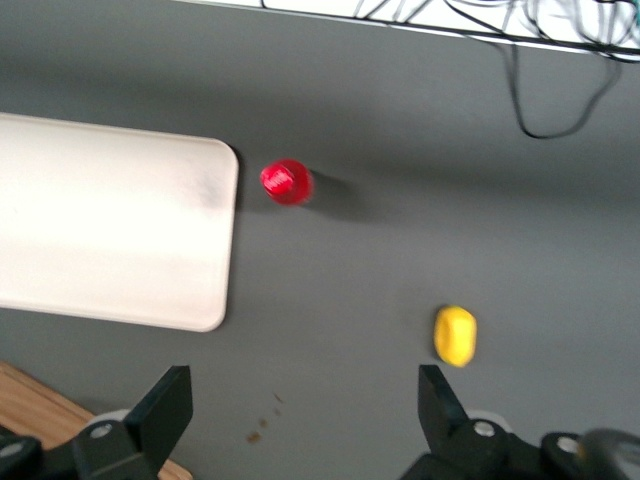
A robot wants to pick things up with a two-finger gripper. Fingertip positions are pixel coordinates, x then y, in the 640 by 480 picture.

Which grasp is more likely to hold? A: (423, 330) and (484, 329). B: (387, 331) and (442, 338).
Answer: A

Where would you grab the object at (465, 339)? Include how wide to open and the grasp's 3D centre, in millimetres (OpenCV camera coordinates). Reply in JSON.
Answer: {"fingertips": [[429, 343], [476, 321]], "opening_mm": 73, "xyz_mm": [179, 129, 537]}

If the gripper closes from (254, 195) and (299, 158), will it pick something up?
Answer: Yes

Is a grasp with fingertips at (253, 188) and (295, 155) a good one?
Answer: Yes

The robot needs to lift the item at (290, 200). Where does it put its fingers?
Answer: [[260, 156], [305, 208]]

